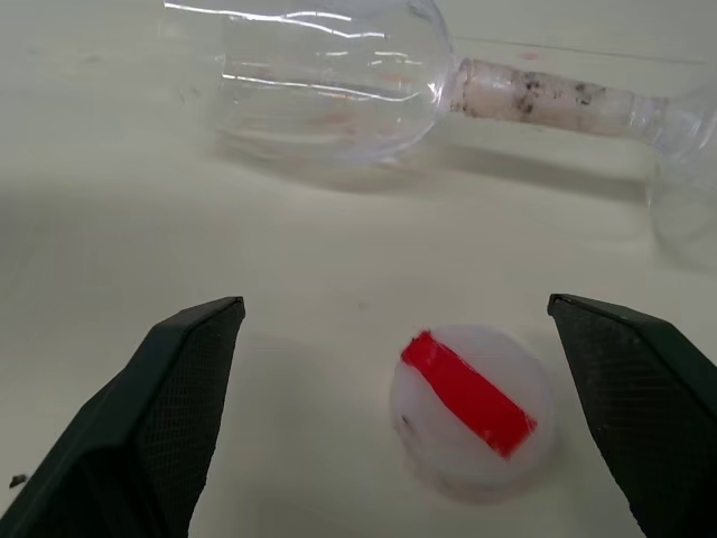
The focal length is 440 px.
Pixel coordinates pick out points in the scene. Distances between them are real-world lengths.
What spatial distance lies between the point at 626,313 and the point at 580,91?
11.3cm

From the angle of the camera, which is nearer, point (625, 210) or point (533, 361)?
point (533, 361)

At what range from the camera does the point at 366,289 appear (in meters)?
0.129

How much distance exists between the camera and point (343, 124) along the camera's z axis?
7.15 inches

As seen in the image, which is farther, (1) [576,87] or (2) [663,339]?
(1) [576,87]

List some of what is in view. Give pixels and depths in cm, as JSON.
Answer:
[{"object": "whitish cap", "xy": [471, 409], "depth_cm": 9.8}]

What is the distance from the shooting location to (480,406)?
0.098 m

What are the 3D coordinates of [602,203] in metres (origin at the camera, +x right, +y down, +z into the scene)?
(0.089, -0.024, 0.154)

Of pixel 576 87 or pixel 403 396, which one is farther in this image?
pixel 576 87

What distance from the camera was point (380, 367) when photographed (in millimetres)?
111

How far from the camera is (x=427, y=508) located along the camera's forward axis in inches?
3.64

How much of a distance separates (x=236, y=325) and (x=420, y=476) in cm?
5.2

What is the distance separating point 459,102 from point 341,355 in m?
0.112

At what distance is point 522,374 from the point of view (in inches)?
4.10

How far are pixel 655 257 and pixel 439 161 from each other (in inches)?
3.16

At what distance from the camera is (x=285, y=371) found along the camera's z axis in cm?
10.8

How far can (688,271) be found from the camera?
0.138 meters

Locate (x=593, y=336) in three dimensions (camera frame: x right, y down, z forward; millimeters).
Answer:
(47, 13, 85)
